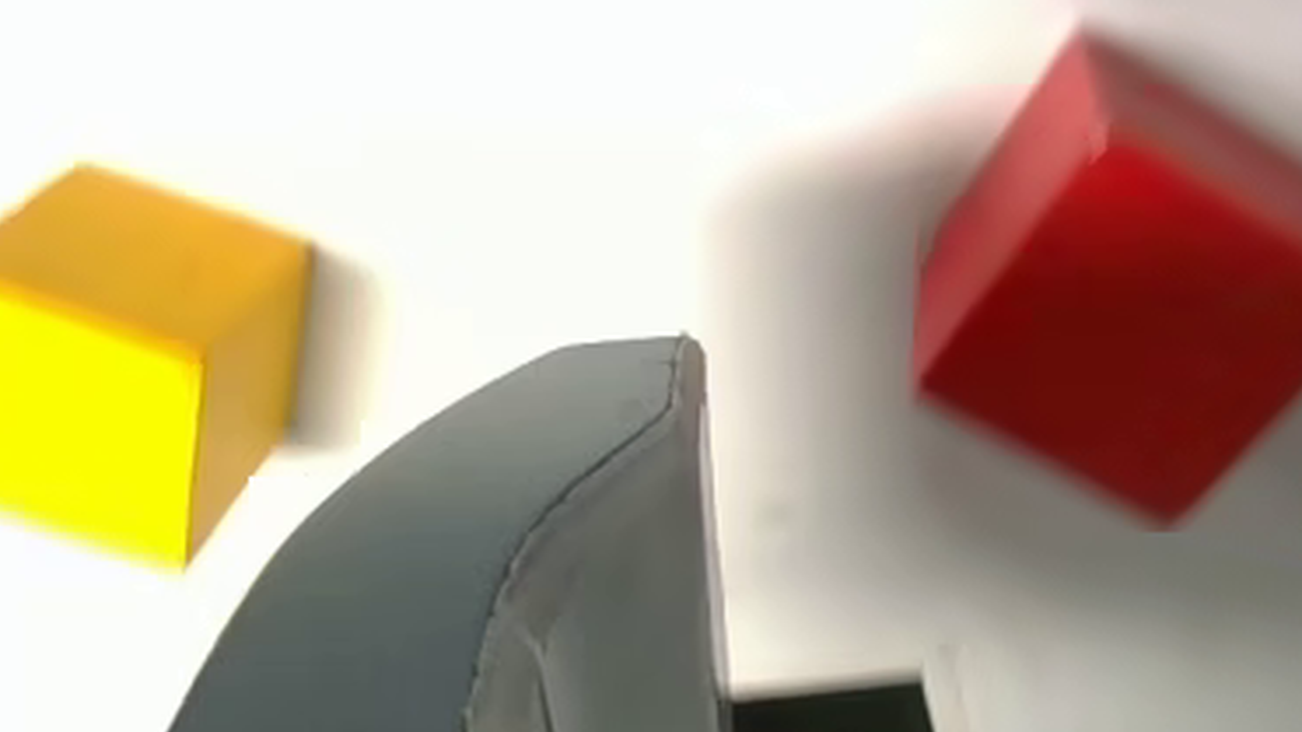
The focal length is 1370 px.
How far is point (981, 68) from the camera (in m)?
0.186
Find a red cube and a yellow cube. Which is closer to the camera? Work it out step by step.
Red cube: at (1142, 274), depth ≈ 15.7 cm
Yellow cube: at (113, 351), depth ≈ 18.5 cm
Compare the depths: 15.7 < 18.5
Closer: red cube
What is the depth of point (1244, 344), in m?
0.160
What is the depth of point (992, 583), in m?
0.233
